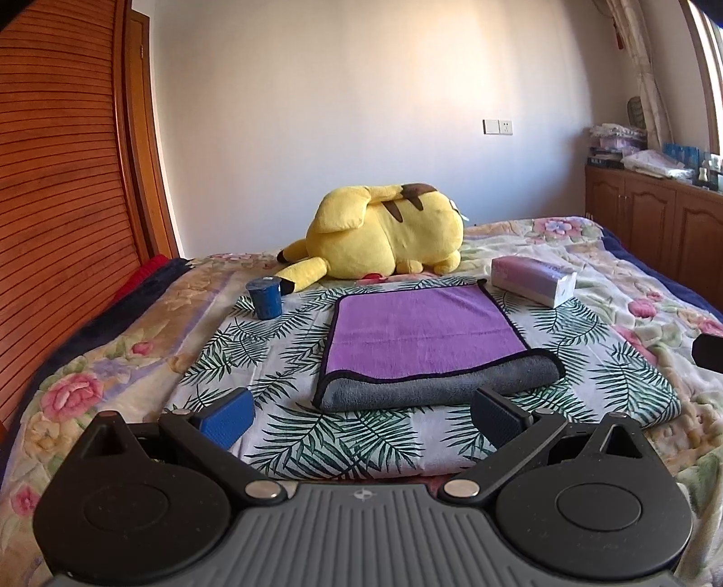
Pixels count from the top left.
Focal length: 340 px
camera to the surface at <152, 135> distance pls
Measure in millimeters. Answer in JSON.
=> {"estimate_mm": 1464}
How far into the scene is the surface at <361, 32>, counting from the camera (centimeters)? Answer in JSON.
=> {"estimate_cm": 131.7}
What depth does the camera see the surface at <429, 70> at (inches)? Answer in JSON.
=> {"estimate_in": 55.6}
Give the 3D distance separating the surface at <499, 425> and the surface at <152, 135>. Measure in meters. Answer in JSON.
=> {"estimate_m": 2.153}
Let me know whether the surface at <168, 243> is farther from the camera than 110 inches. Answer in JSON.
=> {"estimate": false}
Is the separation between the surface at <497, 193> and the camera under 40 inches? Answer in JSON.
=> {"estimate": false}
